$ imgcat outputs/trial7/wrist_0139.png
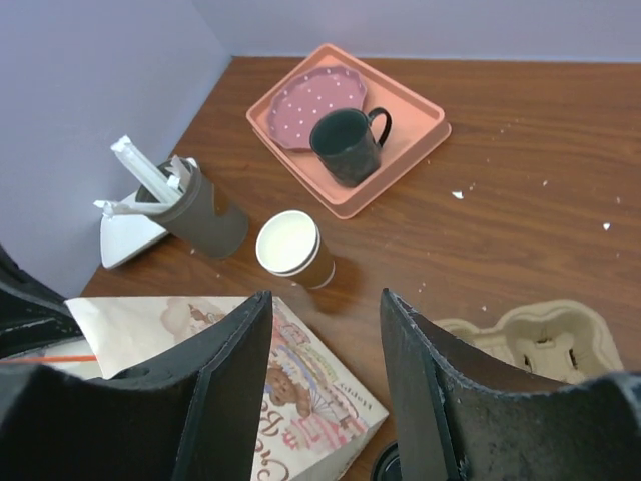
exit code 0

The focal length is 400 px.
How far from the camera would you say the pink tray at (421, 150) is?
615 mm

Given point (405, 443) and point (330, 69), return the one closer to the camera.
Point (405, 443)

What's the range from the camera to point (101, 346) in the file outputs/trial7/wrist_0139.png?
303 mm

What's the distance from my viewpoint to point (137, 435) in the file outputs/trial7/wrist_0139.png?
52 mm

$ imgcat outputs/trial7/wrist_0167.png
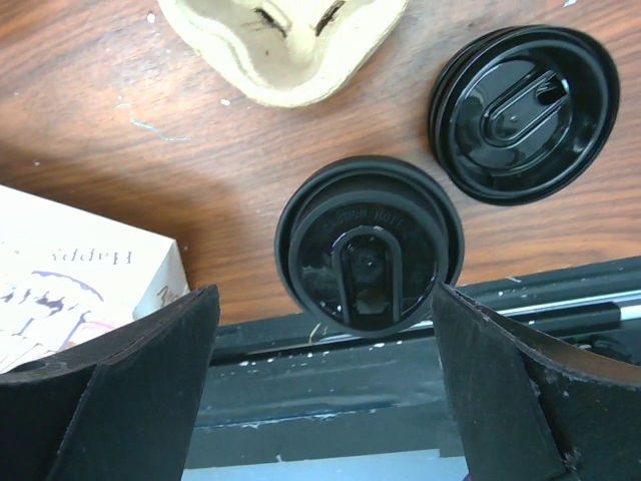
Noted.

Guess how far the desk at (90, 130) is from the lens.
272 mm

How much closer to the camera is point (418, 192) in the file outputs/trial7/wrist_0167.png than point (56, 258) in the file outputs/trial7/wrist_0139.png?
610 mm

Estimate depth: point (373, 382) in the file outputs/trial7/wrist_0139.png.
505 mm

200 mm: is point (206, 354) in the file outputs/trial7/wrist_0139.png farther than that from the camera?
No

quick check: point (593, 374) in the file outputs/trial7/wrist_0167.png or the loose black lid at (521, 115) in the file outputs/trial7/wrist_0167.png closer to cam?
Point (593, 374) in the file outputs/trial7/wrist_0167.png

